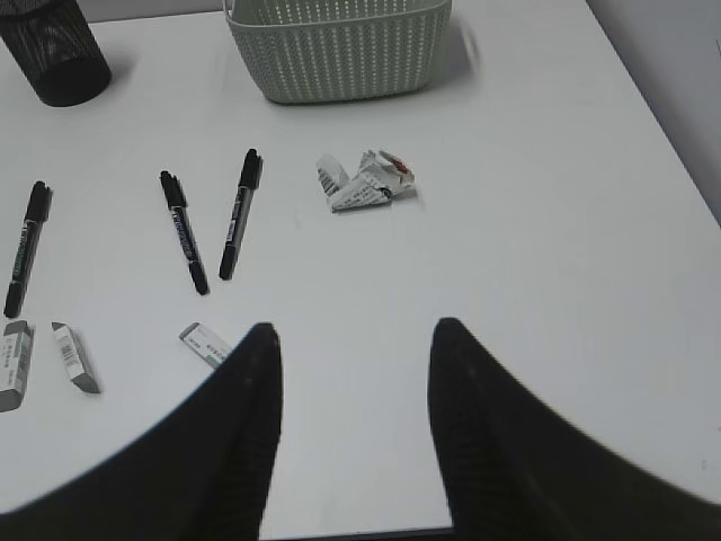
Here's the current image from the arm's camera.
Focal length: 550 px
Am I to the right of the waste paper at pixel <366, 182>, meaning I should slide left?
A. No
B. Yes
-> A
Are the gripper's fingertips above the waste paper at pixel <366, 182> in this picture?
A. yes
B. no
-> B
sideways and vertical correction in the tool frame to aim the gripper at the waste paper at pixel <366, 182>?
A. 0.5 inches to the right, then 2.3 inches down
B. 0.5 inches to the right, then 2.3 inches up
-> A
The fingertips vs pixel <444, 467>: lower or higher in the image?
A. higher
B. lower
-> A
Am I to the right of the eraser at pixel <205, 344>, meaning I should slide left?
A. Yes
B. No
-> A
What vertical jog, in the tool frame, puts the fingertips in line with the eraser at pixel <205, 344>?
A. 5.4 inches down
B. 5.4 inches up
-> A
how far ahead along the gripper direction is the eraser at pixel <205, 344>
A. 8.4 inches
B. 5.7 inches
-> A
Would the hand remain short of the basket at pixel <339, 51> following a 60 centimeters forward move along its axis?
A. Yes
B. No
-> B
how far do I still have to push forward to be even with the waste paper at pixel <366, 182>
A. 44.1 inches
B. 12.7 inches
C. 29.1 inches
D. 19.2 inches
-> B
